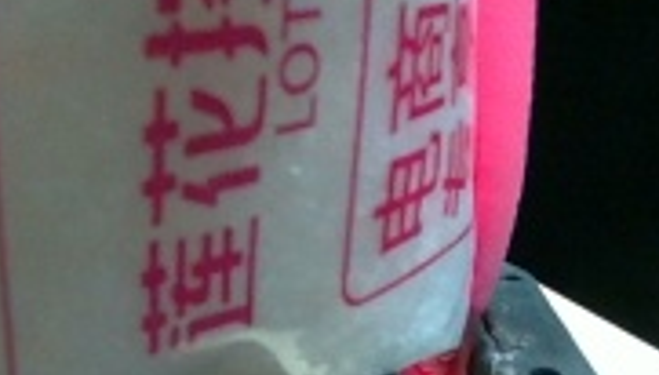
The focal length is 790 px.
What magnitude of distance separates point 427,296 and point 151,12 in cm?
3.9

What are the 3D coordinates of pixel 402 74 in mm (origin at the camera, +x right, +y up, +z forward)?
(6, 9, 65)

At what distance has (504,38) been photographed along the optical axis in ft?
0.26

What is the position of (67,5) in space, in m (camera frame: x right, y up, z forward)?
(-0.016, 0.011, 0.050)

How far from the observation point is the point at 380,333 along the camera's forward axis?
76 millimetres

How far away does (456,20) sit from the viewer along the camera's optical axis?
0.222ft

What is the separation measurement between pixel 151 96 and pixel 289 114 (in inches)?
0.43

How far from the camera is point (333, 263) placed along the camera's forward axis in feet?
0.23

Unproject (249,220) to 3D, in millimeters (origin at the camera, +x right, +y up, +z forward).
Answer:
(-6, -3, 63)

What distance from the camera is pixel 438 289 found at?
7.8 cm

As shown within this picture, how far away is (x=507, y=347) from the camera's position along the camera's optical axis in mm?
81

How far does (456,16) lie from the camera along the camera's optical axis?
0.222 feet

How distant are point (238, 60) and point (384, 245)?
0.02 m

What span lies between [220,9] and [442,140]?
0.99 inches

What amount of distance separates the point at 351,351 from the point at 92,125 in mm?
34

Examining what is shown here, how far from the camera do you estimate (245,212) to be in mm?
62

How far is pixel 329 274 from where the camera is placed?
6.9 centimetres

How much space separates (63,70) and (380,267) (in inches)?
1.31
